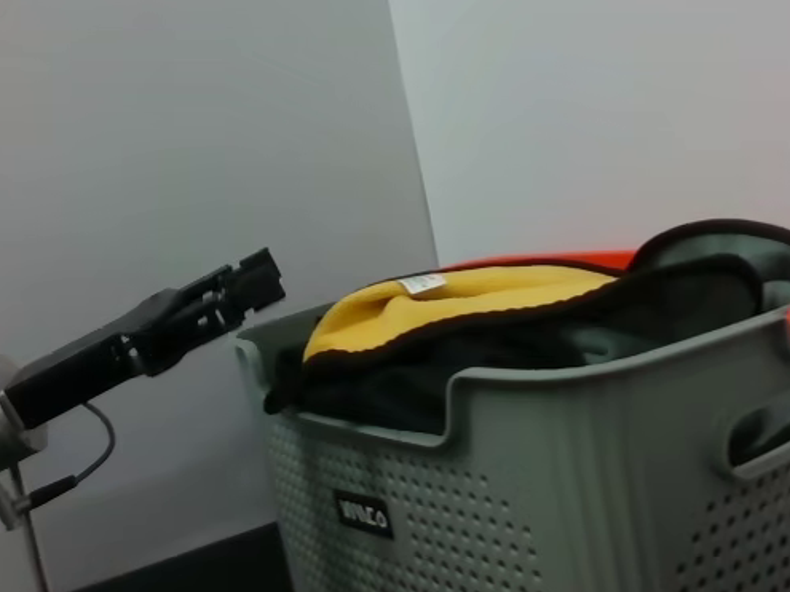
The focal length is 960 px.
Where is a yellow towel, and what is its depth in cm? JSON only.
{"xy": [379, 313], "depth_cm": 56.3}
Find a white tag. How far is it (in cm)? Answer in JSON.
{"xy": [417, 284], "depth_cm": 55.5}
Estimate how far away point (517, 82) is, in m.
0.75
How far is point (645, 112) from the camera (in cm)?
64.4
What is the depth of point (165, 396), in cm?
78.8
